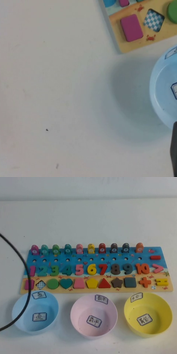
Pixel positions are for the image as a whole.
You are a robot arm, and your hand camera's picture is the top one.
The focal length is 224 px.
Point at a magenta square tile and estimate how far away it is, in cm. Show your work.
Position in the image: (131, 27)
Edges: (127, 16), (135, 39)
Apparent span = sqrt((135 - 127)^2 + (39 - 16)^2) = 24 px
Real span ≈ 3.3 cm
Depth = focal length * real span / apparent span = 224 * 3.3 / 24 = 30.8 cm
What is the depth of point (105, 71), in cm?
31.4
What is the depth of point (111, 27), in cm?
31.5
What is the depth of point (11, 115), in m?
0.310
